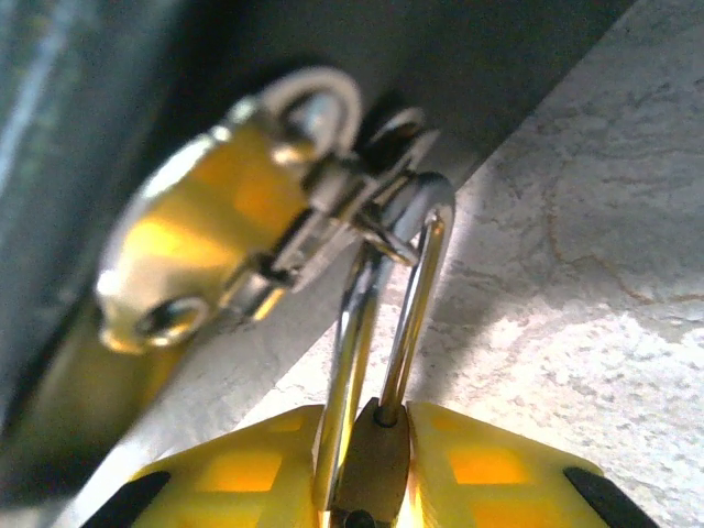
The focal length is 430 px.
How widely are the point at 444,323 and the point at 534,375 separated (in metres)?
0.022

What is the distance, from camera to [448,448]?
7.0cm

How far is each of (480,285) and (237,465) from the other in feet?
0.203

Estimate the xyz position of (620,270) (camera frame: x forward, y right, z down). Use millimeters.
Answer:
(85, 54, 1)

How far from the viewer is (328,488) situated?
6.6 centimetres

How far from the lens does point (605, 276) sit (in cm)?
8.6

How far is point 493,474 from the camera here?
0.070m

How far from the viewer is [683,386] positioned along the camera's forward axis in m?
0.083

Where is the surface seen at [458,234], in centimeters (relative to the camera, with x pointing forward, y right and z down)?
(9.8, 2.5, -0.7)

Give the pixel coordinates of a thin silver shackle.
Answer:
(413, 276)

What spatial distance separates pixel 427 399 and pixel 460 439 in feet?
0.108

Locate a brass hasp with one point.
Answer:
(209, 221)

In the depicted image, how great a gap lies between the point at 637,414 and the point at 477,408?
0.032 m

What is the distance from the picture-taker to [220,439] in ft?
0.242

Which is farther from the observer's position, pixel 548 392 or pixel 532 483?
pixel 548 392

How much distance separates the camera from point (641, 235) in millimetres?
83

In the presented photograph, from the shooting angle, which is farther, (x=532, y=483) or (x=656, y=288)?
(x=656, y=288)

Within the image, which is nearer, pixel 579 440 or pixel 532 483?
pixel 532 483

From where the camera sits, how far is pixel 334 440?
63mm

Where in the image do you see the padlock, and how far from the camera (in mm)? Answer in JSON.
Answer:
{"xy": [372, 462], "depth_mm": 74}
